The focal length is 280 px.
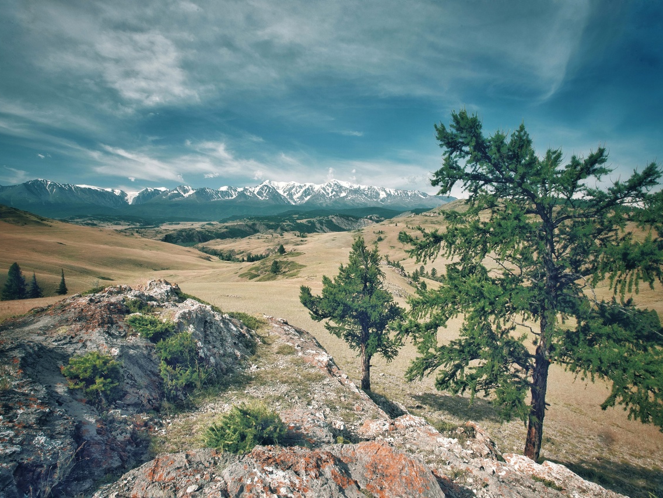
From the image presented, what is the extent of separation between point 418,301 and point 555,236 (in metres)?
5.45

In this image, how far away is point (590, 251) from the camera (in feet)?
30.5

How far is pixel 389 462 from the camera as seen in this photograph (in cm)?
523

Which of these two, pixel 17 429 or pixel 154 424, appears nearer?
pixel 17 429

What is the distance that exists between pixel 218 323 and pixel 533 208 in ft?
47.6

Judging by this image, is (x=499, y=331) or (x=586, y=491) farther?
(x=499, y=331)

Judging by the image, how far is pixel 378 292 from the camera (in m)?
16.9

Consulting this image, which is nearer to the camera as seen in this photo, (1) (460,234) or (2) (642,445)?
(1) (460,234)

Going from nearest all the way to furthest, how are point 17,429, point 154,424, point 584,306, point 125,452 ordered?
1. point 17,429
2. point 125,452
3. point 154,424
4. point 584,306

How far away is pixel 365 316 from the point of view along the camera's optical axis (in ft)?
58.1

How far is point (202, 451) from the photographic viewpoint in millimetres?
5299

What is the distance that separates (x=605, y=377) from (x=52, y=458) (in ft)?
51.9

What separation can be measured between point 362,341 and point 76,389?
13.8 meters

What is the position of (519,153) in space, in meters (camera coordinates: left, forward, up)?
(-6.55, 9.92, 3.29)

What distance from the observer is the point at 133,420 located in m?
7.16

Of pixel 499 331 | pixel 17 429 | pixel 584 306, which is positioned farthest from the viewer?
pixel 499 331

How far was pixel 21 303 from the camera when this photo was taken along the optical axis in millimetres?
21408

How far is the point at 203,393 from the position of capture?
962 centimetres

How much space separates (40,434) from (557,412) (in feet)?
90.5

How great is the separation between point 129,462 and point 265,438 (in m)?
2.89

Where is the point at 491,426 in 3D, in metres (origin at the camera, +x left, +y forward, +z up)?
(-9.46, 16.84, -10.51)

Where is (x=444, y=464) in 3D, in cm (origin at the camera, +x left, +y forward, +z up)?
(-273, 684, -520)

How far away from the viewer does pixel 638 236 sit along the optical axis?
973 cm
